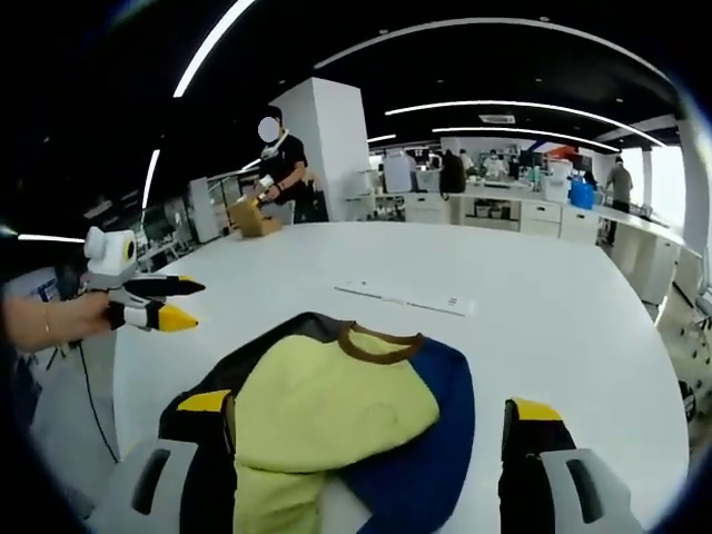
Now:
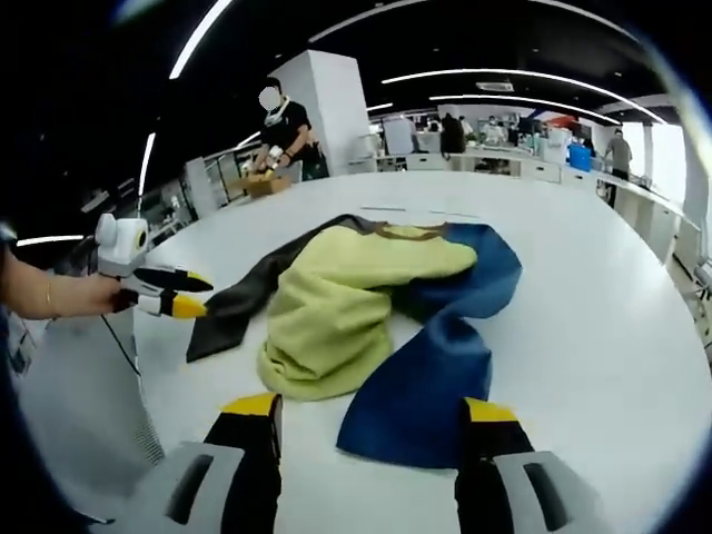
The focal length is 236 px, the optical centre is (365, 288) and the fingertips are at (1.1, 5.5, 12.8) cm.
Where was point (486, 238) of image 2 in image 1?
[457, 376]
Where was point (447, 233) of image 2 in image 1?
[417, 355]
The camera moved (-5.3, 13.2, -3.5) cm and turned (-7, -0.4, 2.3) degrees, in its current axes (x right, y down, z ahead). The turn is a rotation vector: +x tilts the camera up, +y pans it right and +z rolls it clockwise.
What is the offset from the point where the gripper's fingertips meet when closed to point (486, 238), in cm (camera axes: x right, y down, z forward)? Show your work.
In image 1: (457, 376)
Lens distortion: too large to triangulate
Depth ≈ 26.2 cm
Right of the camera ≈ 15.1 cm
Down from the camera ≈ -6.2 cm
Offset = (right, down, depth) − fingertips = (15.1, -6.2, 26.2) − (1.1, 5.5, 12.8) = (14.0, -11.7, 13.4) cm
If I closed now, would that point be between the fingertips? no
